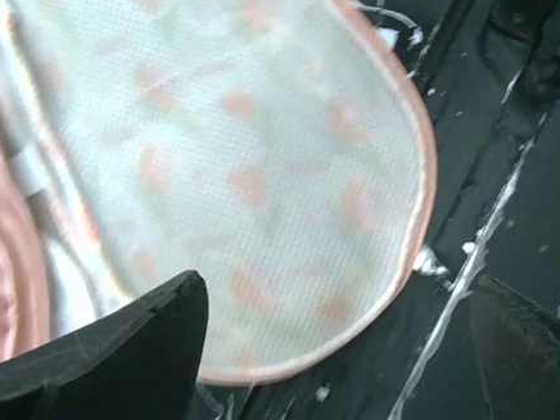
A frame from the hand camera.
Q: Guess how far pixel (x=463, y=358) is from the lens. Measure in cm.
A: about 28.9 cm
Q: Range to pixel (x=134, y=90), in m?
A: about 0.311 m
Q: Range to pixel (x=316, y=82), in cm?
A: about 29.9 cm
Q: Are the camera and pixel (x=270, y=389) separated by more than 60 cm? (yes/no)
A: no
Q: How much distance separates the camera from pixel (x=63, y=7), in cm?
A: about 31.2 cm
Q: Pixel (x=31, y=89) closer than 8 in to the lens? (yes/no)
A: no
